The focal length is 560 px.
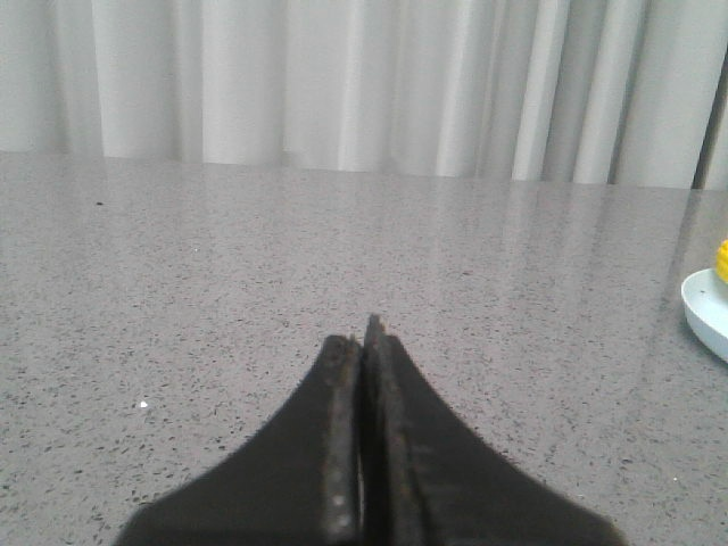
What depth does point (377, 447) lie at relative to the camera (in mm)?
89

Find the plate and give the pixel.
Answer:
(708, 309)

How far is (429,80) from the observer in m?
0.719

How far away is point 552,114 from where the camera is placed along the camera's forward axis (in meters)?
0.737

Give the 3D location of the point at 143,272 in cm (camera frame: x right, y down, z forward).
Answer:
(-15.6, 1.7, 39.6)

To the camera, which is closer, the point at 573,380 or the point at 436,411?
the point at 436,411

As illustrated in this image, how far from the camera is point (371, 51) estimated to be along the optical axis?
696mm

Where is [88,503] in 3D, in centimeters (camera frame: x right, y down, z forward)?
(-10.0, 9.3, 20.3)

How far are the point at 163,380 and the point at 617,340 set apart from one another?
26.1 centimetres

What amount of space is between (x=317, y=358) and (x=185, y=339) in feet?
0.745

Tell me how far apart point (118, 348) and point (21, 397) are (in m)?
0.053

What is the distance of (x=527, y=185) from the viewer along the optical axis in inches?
28.45

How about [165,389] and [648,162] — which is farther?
[648,162]

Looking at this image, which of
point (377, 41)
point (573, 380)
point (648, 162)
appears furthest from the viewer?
point (648, 162)

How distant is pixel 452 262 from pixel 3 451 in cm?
31.8

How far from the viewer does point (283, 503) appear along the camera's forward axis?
0.199 feet

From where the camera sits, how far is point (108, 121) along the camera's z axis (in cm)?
71.1

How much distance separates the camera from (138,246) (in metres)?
0.445
